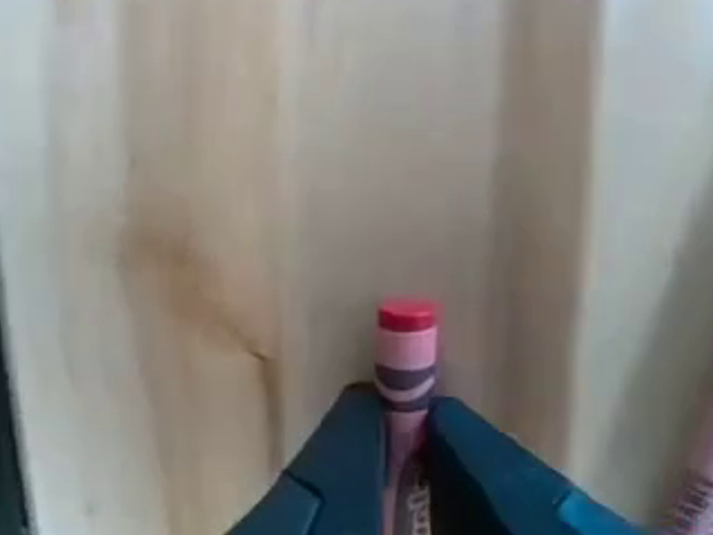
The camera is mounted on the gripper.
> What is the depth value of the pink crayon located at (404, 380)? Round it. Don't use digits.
Ten centimetres
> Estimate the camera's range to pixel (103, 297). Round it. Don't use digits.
Eleven centimetres
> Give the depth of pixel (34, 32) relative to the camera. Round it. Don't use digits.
Ten centimetres
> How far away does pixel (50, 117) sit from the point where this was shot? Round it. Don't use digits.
Eleven centimetres
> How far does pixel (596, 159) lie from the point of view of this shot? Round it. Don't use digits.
Nine centimetres
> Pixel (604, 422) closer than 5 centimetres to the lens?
No
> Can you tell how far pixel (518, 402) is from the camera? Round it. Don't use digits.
Ten centimetres
